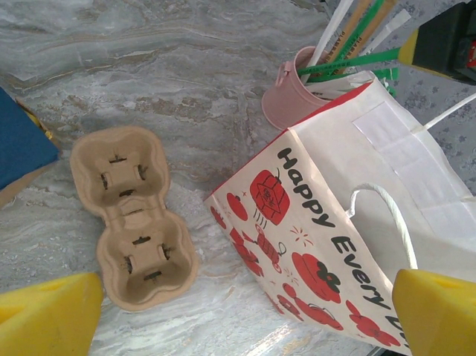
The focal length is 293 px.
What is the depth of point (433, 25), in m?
0.267
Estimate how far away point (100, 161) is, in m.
0.370
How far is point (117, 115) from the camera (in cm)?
42.3
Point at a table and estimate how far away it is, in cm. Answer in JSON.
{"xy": [148, 59], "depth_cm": 46.7}
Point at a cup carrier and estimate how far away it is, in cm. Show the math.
Location: (134, 215)
Endpoints: (110, 129), (159, 302)
Size in pixels = √((159 − 110)² + (302 − 129)²) = 180 px
Physical size ≈ 21.0 cm
Distance = focal length × physical size ÷ size in pixels = 293 × 21.0 ÷ 180 = 34.2 cm
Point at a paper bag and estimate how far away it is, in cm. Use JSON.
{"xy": [312, 223], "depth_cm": 22.6}
